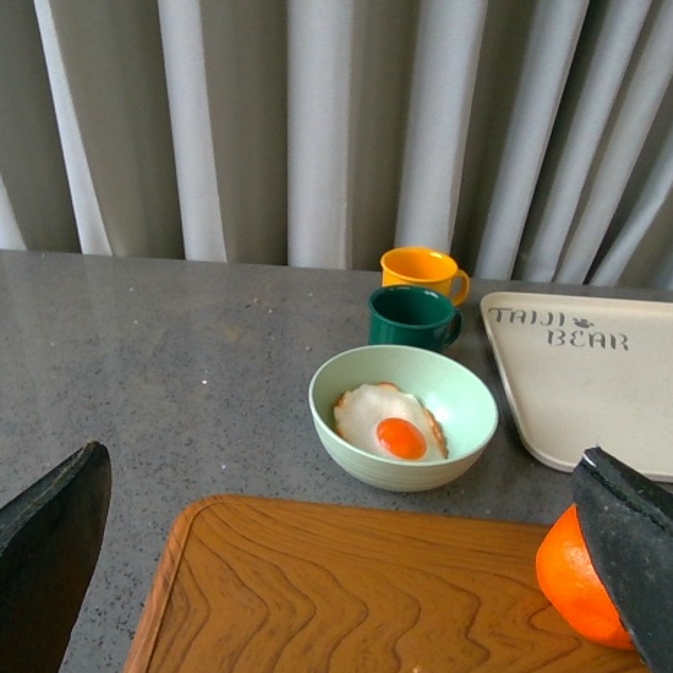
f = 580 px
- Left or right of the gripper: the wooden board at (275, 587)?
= left
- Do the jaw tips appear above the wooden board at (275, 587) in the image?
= yes
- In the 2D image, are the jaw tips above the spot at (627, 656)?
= yes
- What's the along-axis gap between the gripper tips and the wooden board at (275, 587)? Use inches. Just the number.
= 5.3
